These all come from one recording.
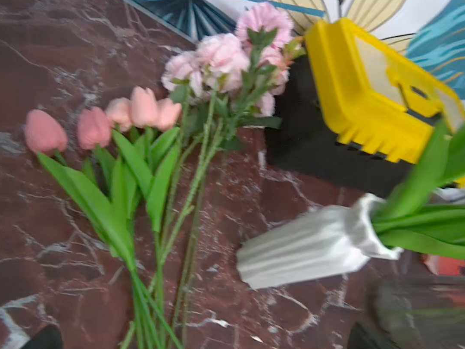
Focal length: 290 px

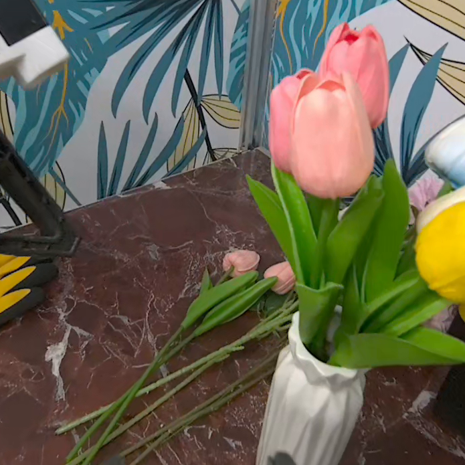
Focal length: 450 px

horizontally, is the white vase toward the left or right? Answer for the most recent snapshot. right
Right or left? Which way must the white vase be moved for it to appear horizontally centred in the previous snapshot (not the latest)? left
